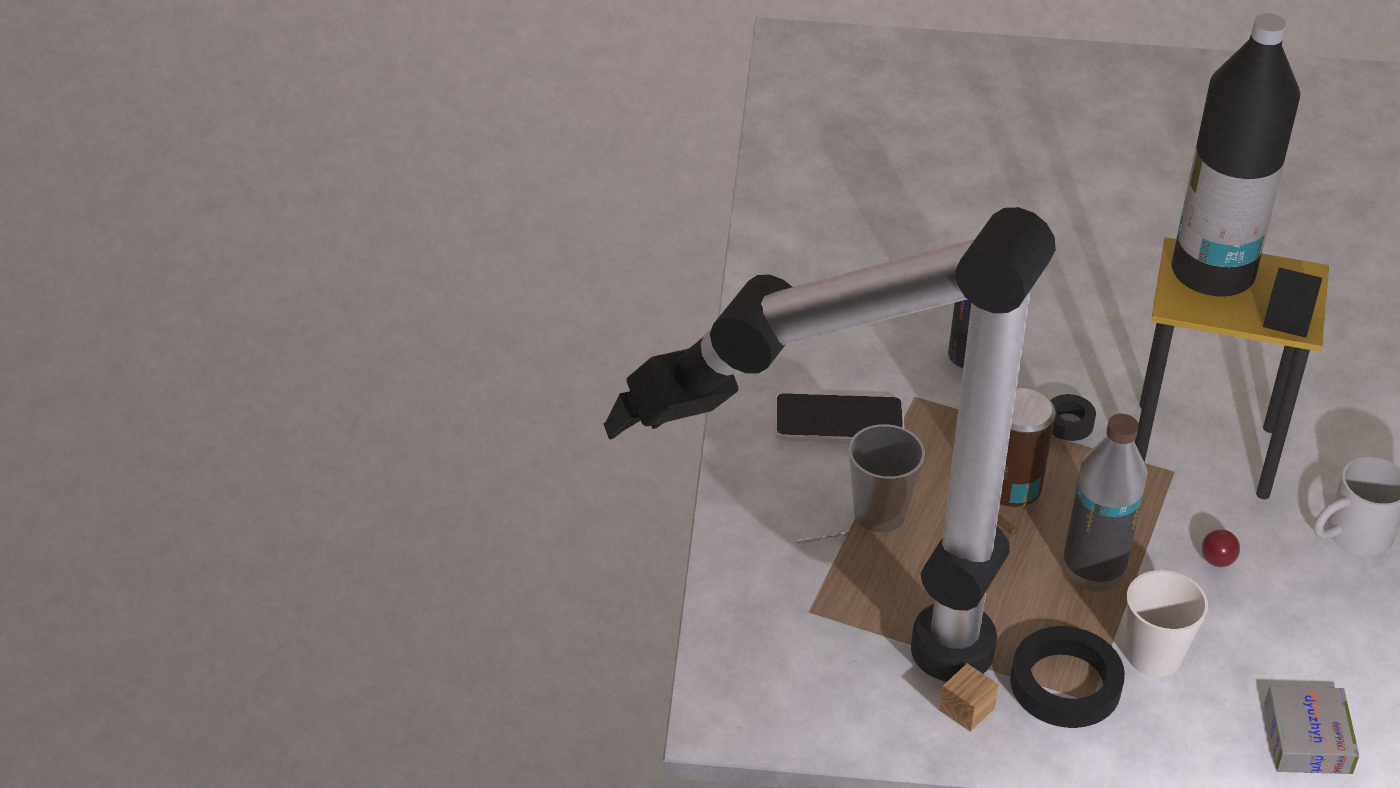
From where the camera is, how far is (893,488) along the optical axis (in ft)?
8.080

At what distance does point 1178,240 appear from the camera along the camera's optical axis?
8.057 ft

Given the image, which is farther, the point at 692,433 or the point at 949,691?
the point at 692,433

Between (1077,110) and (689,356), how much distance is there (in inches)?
39.15

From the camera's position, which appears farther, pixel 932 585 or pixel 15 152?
pixel 15 152

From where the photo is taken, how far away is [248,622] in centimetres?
357.1

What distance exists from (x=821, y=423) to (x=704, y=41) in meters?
2.172

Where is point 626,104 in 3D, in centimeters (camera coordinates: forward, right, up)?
(451.8, -14.0, 55.1)

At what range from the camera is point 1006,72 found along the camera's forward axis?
312.2 cm

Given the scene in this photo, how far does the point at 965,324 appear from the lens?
265.9 centimetres

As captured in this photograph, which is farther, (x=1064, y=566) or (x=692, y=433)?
(x=692, y=433)

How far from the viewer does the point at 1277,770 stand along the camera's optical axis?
2304 millimetres

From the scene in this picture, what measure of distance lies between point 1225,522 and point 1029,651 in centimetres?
31.2

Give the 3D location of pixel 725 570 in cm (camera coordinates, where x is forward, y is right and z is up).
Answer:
(247.9, 2.7, -18.4)

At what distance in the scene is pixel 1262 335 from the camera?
2.412 metres

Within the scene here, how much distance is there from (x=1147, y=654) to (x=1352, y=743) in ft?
0.697

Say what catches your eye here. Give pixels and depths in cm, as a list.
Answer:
- can (1027, 448): 248.6 cm
- bottle (1106, 508): 238.4 cm

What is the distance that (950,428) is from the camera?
103.87 inches
